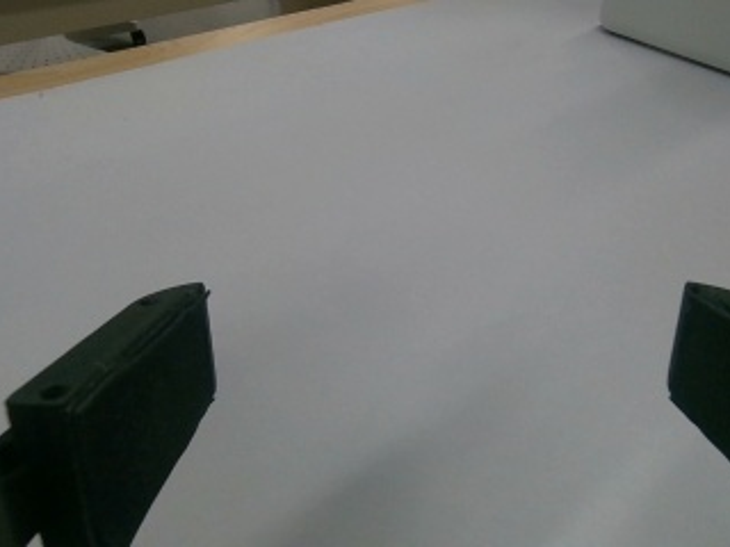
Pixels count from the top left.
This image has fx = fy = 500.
Estimate depth: the spot at 601,265. (Unit: cm)
Answer:
about 20.5 centimetres
Estimate depth: the spot at 493,466. (Unit: cm)
Answer:
about 14.5 centimetres
Estimate depth: the spot at 366,197. (Unit: cm)
Answer:
about 24.0 centimetres
Estimate depth: the spot at 183,397. (Unit: cm)
Answer:
about 8.3 centimetres
